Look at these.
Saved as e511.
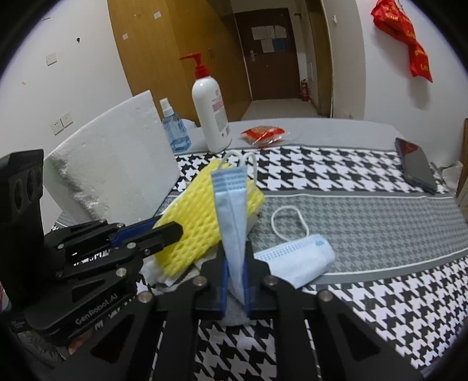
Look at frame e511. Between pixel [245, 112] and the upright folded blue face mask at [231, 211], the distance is 121.9 inches.
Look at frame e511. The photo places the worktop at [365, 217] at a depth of 6.7 inches.
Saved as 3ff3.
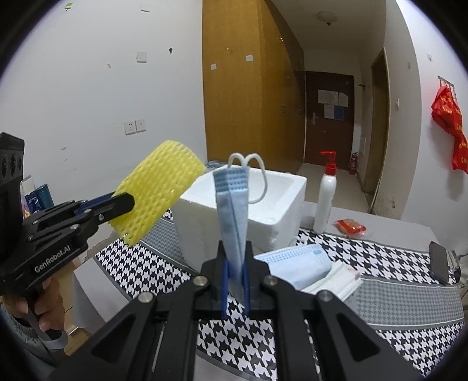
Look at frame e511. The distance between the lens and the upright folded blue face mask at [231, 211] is 3.7 inches.
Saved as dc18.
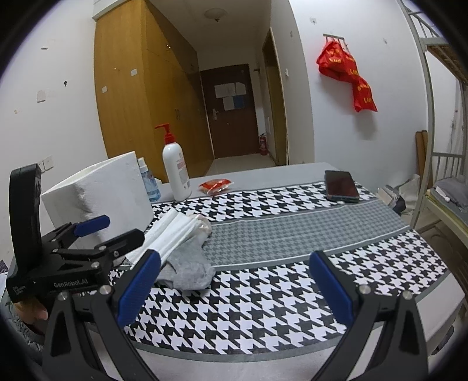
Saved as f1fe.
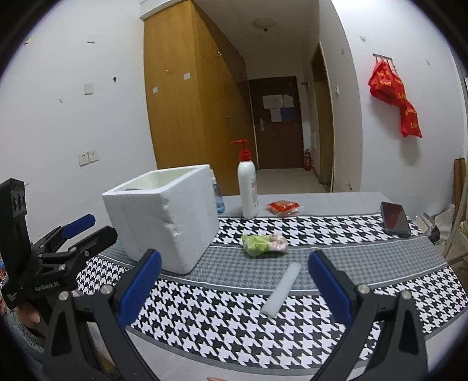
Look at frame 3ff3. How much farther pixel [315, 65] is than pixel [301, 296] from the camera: 101.6 inches.
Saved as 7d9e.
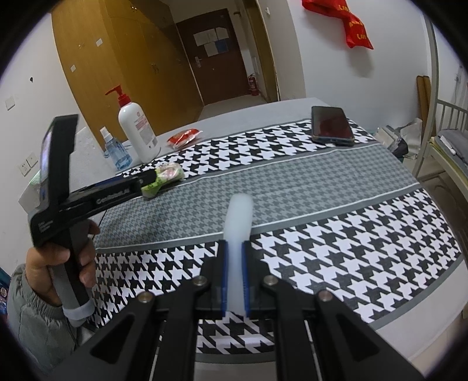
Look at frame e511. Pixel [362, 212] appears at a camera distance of 7.0 inches.
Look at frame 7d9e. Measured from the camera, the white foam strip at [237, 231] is 5.3 inches away.
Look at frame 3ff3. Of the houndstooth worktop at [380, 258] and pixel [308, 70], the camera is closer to the houndstooth worktop at [380, 258].
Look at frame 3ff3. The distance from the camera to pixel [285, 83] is 69.3 inches.
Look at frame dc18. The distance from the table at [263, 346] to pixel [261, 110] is 156.4 inches.
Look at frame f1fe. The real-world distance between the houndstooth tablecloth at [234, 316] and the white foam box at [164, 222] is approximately 6.8 inches.
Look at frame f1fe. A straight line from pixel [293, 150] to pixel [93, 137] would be 143.4 inches long.
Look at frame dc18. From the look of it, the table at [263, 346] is 5.0 inches from the camera.
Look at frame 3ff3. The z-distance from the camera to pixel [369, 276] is 10.3 inches.
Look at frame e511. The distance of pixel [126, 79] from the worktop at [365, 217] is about 72.6 inches.
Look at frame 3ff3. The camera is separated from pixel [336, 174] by 121.0 inches.
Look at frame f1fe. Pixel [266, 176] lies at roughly 137.4 inches from the camera.
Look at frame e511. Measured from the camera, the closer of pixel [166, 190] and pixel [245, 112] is pixel [166, 190].
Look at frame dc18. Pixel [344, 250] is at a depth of 8.5 inches.
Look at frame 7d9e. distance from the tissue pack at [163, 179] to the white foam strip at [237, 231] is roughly 7.2 inches
